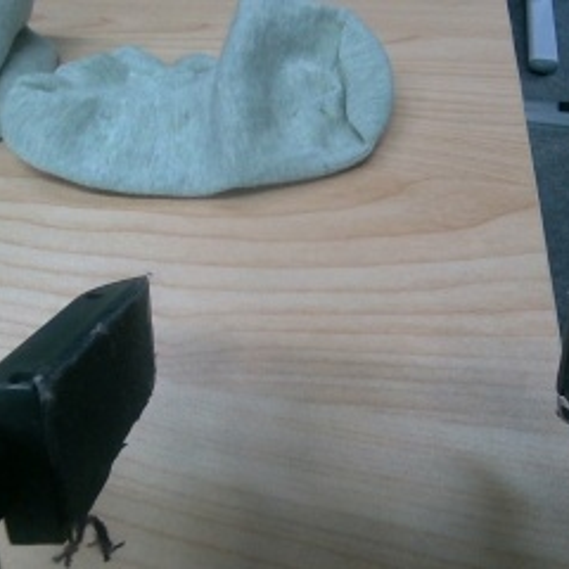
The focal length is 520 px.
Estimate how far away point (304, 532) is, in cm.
11.1
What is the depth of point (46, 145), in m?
0.172
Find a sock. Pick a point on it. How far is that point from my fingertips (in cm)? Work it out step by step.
Where the fingertips would meet: at (345, 314), depth ≈ 11.2 cm
Sock: at (266, 114), depth ≈ 18.0 cm
Forward = object depth - fingertip depth = 18.0 - 11.2 = 6.8 cm
Right of the fingertips ≈ -2.2 cm
Down from the fingertips ≈ -6.6 cm
Total distance = √(forward² + right² + down²) = √(6.8² + (-2.2)² + (-6.6)²) = 9.7 cm
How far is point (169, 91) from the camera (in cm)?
19.7
